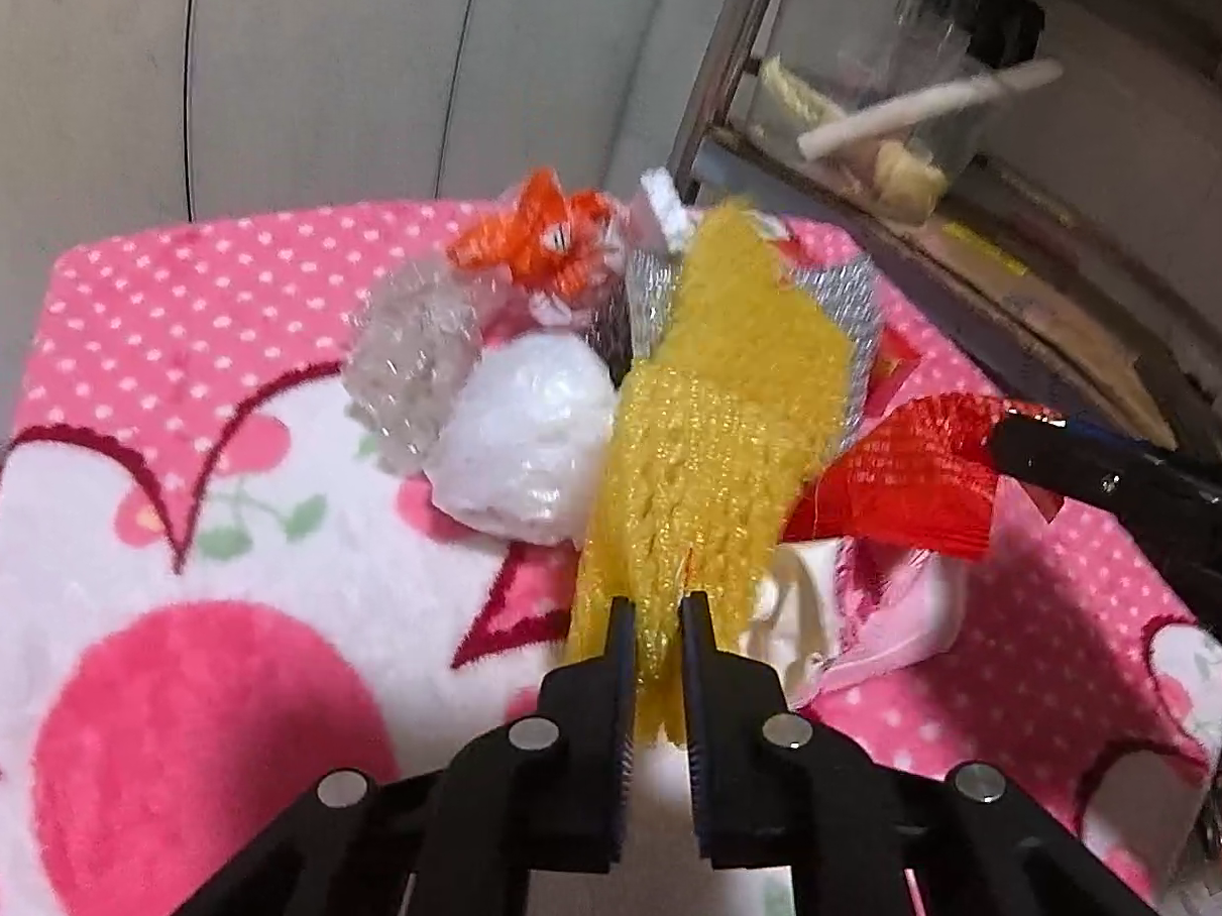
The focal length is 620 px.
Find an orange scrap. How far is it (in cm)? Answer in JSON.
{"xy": [546, 234], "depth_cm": 21.3}
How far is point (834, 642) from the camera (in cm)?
15.0
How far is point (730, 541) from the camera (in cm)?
13.9
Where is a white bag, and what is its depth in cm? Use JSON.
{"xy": [531, 431], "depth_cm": 15.8}
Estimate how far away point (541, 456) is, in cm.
15.7
